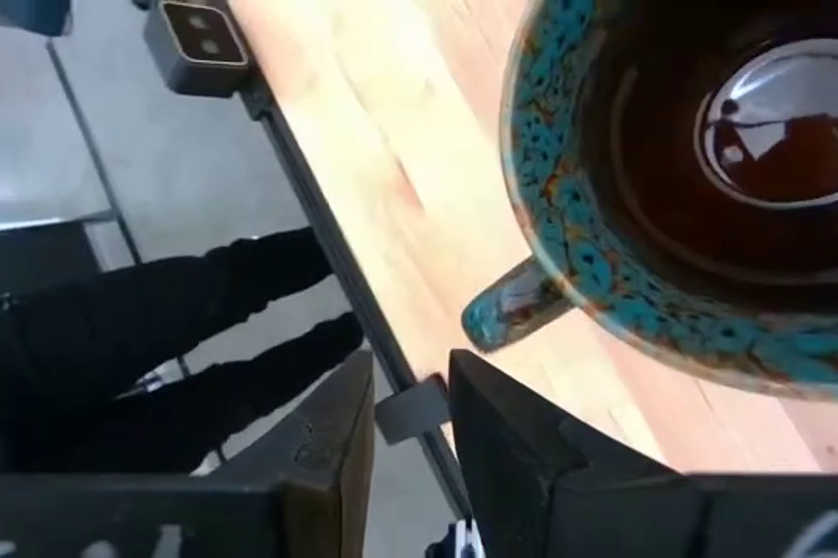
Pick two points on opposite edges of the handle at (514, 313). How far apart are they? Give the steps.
Physical span ≈ 1.5 cm
Edge pixels: (494, 283), (528, 334)
Span in the image = √((528 − 494)² + (334 − 283)²) = 61 px
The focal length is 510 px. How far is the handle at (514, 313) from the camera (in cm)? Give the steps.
Depth = focal length × physical span ÷ span in the image = 510 × 1.5 ÷ 61 = 12.5 cm
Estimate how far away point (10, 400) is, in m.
0.570
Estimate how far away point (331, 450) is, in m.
0.064
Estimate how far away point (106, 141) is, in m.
2.167
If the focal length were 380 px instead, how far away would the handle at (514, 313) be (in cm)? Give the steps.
Depth = focal length × physical span ÷ span in the image = 380 × 1.5 ÷ 61 = 9.3 cm
